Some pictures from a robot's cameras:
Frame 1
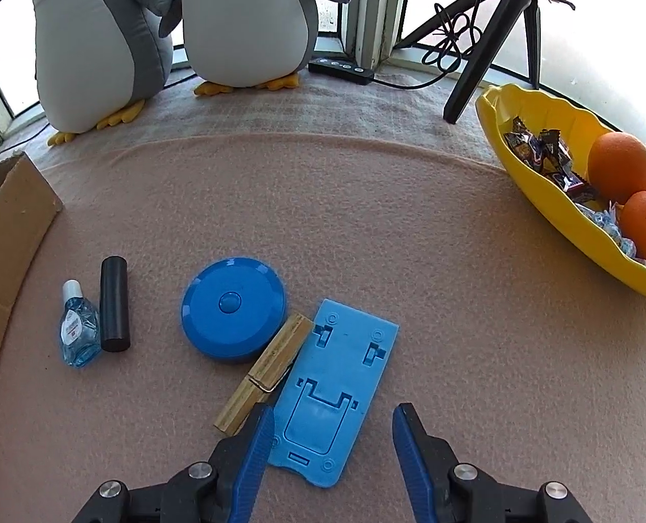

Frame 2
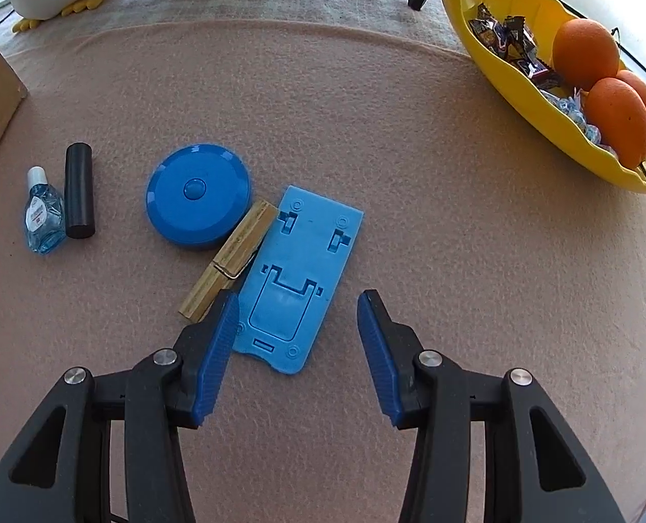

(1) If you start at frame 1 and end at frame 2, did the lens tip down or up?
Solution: down
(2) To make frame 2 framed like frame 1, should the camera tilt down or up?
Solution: up
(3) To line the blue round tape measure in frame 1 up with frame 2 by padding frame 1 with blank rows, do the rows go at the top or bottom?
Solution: bottom
